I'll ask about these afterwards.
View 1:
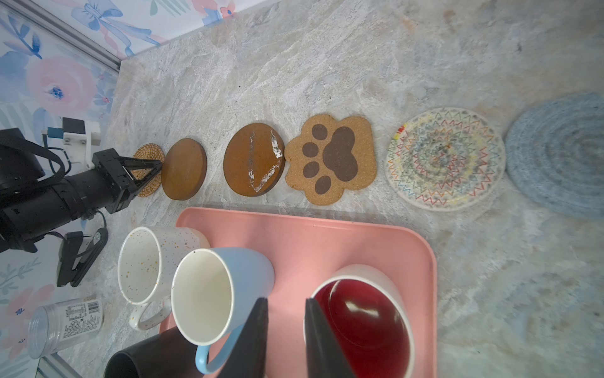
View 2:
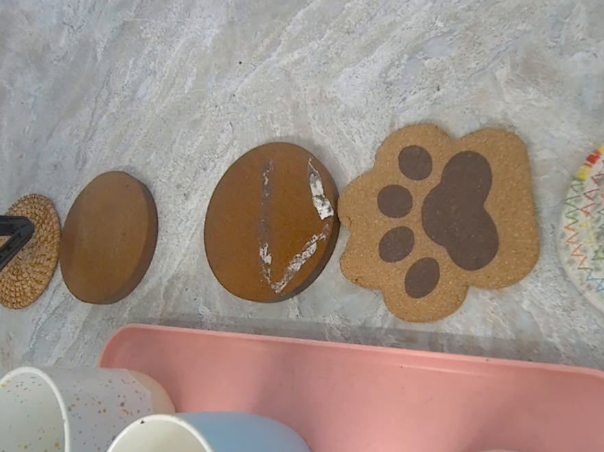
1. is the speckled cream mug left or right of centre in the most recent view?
left
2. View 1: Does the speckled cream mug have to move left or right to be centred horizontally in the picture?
right
